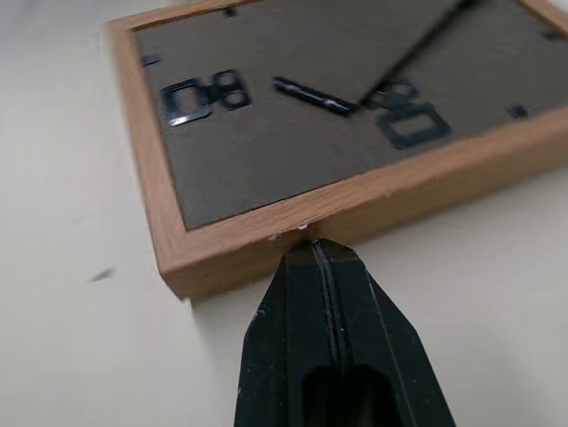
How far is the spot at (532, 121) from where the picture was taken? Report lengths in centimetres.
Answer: Roughly 11.6 centimetres from the viewpoint.
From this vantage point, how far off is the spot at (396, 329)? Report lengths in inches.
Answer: 2.6 inches, roughly.
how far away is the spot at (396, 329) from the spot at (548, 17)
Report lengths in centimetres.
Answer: About 15.8 centimetres apart.
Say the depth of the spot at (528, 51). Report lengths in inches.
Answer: Its depth is about 5.4 inches.
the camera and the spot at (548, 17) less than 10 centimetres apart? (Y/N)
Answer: N.
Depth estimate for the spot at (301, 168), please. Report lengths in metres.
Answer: I'd say 0.107 metres.
